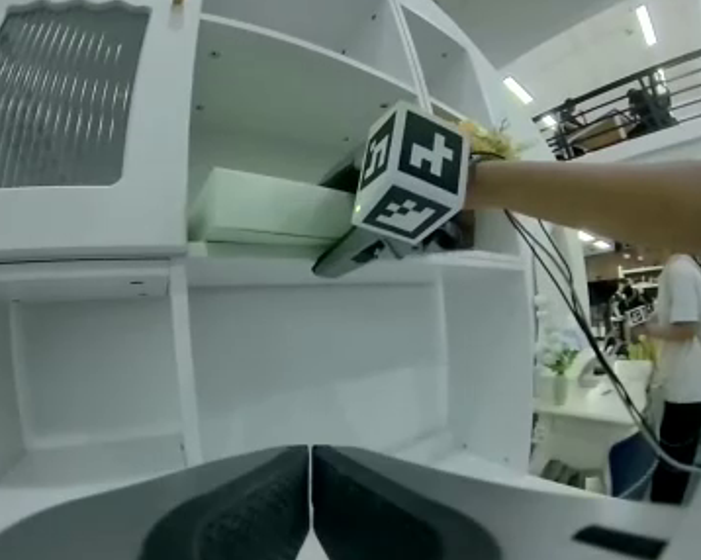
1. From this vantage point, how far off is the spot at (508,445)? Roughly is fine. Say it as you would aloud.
sixty-eight centimetres
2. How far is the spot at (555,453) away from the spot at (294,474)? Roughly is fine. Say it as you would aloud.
one hundred forty-four centimetres
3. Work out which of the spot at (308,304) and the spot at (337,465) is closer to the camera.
the spot at (337,465)
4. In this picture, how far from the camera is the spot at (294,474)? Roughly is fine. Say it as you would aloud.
nine centimetres
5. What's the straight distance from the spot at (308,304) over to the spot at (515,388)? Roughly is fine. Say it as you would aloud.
fifty-six centimetres
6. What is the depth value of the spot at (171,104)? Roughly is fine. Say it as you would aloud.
twenty-four centimetres
